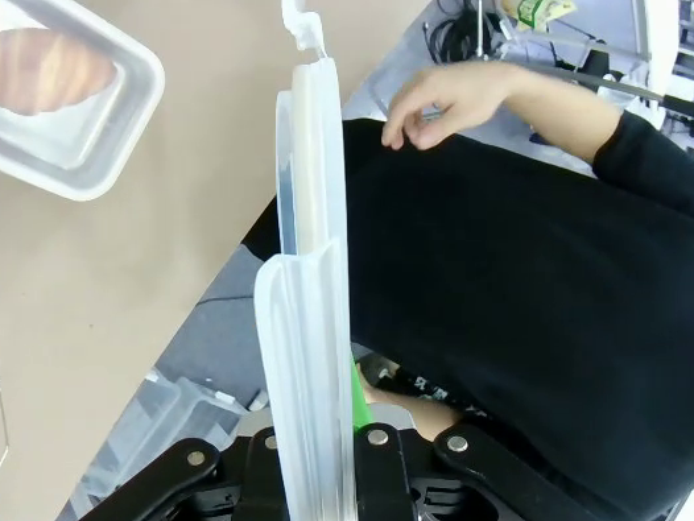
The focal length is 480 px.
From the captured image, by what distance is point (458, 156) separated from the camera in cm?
59.9

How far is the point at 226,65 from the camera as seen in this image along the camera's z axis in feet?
1.440

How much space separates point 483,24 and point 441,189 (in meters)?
1.829

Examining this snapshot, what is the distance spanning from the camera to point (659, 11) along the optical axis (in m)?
1.457

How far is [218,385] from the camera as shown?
1835mm

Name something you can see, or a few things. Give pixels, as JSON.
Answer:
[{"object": "clear white-rimmed plastic lid", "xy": [308, 288]}]

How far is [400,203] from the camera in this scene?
60.0 centimetres

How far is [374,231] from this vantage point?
1.991ft

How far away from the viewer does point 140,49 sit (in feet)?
1.055

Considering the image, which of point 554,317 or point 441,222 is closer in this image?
point 554,317

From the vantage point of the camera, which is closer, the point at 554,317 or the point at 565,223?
the point at 554,317

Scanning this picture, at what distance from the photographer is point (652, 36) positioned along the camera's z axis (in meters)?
1.478

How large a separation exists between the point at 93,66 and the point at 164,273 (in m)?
0.232

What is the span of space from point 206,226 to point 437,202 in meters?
0.272

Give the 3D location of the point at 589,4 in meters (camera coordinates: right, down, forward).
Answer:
(1.538, -1.602, 2.452)

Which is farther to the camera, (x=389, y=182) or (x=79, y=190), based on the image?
(x=389, y=182)

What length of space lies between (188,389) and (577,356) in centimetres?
153.0

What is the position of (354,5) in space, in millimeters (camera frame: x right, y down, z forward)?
(12, -300, 513)
